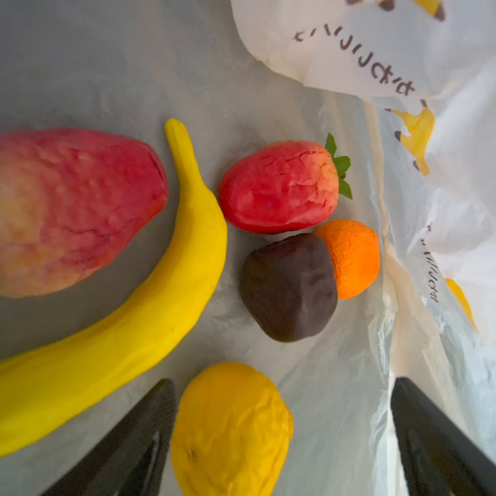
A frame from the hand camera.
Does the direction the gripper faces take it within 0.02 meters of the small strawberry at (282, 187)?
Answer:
no
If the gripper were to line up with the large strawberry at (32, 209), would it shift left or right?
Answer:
left
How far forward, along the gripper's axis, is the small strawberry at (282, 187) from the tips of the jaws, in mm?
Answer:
83 millimeters
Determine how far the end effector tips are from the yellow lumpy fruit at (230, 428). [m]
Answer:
0.047 meters
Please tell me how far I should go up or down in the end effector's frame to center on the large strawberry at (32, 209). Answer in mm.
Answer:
59 millimeters up
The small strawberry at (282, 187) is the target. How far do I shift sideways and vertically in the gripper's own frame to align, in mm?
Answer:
1 millimeter to the left, 46 millimeters up
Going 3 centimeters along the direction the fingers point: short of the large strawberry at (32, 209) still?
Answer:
no
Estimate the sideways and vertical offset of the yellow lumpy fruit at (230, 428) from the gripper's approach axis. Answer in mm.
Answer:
24 millimeters to the left, 37 millimeters down
